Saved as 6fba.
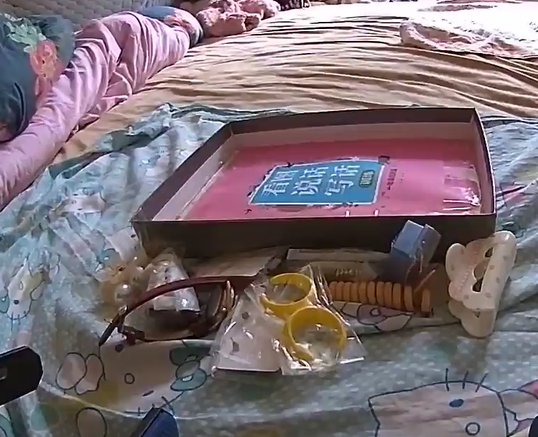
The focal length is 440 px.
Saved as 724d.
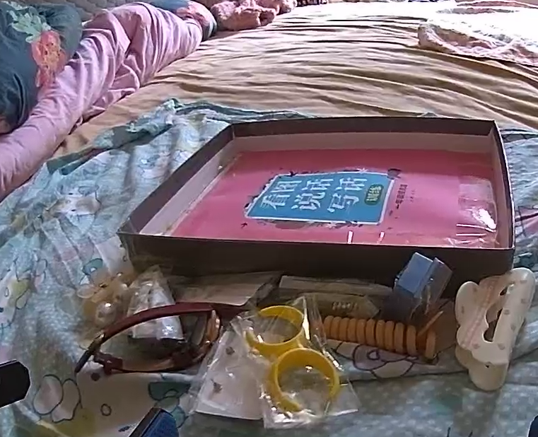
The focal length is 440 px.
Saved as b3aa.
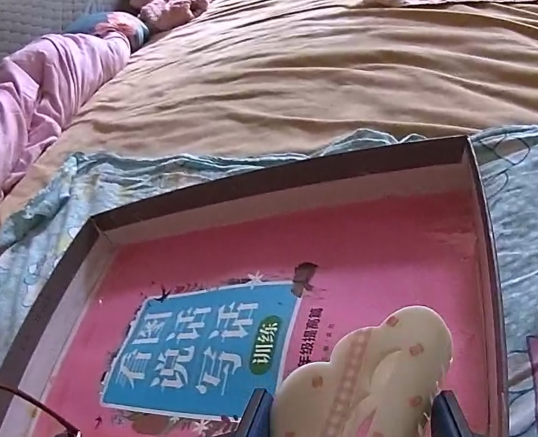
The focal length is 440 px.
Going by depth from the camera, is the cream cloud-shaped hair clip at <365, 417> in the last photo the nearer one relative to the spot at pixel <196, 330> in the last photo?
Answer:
Yes
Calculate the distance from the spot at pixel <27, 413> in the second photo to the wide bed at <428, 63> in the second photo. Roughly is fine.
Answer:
0.78 meters
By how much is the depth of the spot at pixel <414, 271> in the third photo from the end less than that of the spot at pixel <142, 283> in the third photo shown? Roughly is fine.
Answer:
0.05 meters
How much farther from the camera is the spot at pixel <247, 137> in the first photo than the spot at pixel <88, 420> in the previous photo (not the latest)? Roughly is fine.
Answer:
0.31 meters
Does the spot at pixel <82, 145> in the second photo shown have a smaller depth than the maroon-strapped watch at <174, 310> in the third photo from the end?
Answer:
No
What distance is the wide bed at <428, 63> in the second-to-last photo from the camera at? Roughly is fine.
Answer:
0.73 meters
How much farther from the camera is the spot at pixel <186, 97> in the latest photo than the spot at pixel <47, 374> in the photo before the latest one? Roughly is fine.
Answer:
0.34 meters
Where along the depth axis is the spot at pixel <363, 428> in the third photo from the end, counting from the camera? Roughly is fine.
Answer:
0.20 meters
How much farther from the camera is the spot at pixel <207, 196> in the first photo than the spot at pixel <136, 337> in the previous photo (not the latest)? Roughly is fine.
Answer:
0.20 meters
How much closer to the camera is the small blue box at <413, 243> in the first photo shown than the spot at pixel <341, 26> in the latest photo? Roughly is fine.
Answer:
0.35 meters
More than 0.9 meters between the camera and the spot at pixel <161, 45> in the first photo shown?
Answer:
Yes
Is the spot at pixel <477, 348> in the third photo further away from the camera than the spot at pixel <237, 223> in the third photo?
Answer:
No
